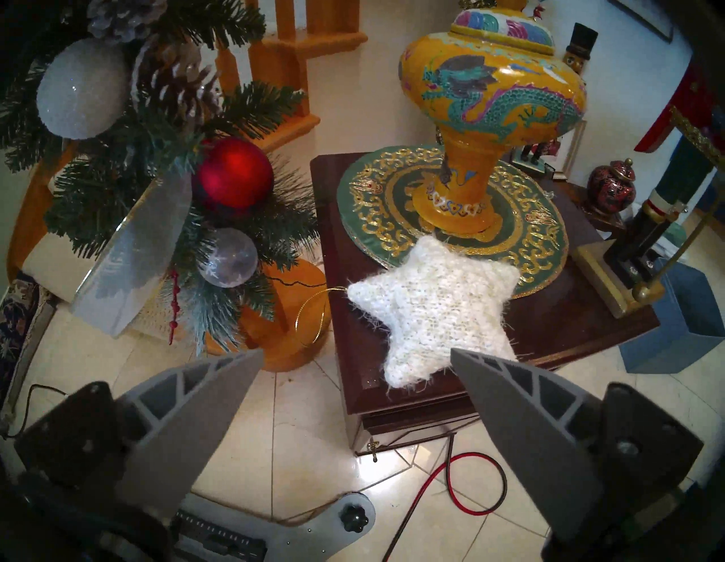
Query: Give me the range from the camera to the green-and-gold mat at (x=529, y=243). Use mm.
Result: About 268 millimetres
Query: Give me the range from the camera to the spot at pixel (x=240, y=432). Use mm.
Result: About 755 millimetres
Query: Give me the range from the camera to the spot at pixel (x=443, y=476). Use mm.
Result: About 698 millimetres
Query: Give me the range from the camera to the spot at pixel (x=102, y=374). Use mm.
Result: About 819 millimetres
